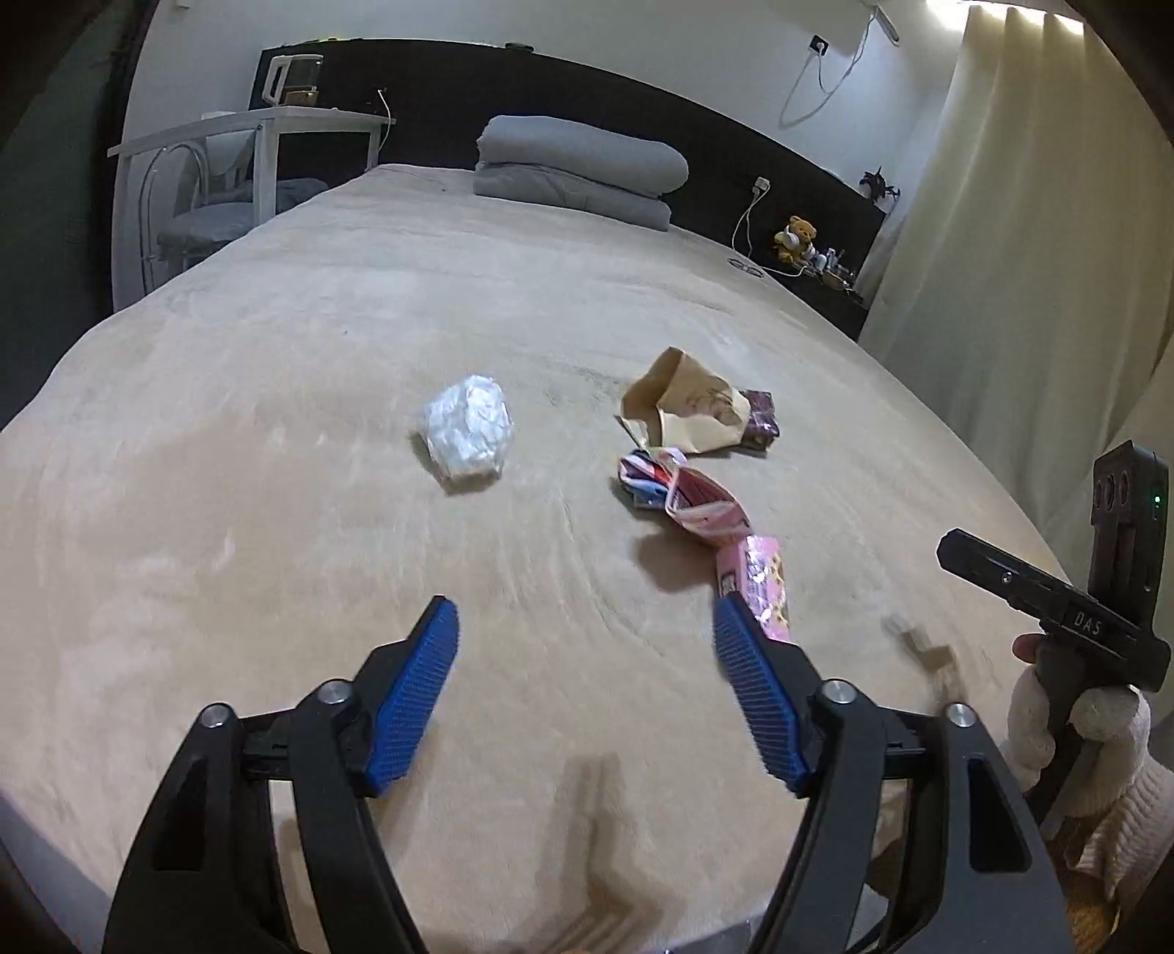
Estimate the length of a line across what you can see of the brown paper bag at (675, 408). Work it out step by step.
Physical size ~ 8.4 cm
Edges: (637, 381), (729, 446)
Size in pixels = sqrt((729 - 637)**2 + (446 - 381)**2) = 113 px
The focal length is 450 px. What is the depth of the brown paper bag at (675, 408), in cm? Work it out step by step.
Depth = focal length * physical size / size in pixels = 450 * 8.4 / 113 = 33.5 cm
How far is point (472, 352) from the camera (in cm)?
31.8
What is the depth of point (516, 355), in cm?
33.3
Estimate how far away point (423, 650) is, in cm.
9.0
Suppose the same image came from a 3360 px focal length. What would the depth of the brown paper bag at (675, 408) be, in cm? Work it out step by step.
Depth = focal length * physical size / size in pixels = 3360 * 8.4 / 113 = 249.8 cm
